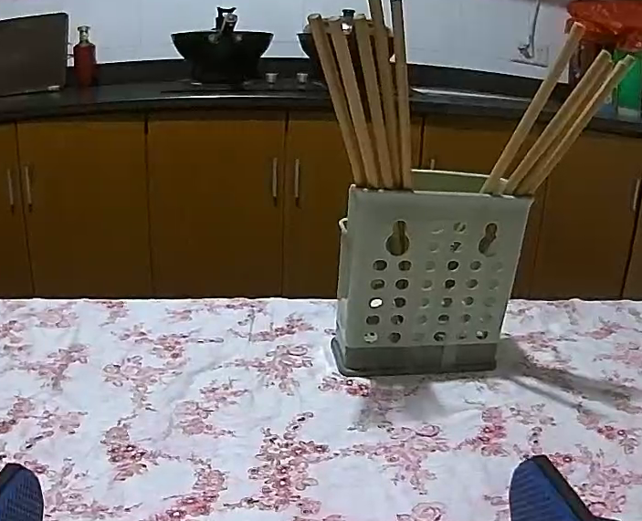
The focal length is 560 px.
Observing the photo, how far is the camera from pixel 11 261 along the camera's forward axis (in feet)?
5.00

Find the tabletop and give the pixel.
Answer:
[188, 442]

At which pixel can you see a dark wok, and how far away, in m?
(222, 45), 1.568 m

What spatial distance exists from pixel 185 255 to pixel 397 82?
1338 millimetres

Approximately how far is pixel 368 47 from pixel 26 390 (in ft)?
1.09

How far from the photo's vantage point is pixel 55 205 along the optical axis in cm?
148.9

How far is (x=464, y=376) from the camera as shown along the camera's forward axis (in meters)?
0.43

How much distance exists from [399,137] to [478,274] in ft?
0.41

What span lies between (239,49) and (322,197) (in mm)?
517

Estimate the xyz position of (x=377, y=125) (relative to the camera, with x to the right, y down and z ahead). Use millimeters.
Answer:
(36, -84, 342)

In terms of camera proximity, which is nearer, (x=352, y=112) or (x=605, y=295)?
(x=352, y=112)

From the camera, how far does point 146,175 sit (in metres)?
1.50

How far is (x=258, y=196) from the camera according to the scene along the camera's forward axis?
155.8 cm

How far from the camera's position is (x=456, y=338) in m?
0.43

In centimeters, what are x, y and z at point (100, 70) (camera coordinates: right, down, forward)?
(-80.0, -71.9, 190.0)

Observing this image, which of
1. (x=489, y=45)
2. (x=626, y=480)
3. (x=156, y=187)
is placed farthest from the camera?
(x=489, y=45)

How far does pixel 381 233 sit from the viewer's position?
1.254 feet

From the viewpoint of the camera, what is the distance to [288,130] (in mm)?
1507

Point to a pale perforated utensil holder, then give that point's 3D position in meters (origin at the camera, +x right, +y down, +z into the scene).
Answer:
(430, 282), at (0.080, 0.015, 0.406)

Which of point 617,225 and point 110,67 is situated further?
point 110,67
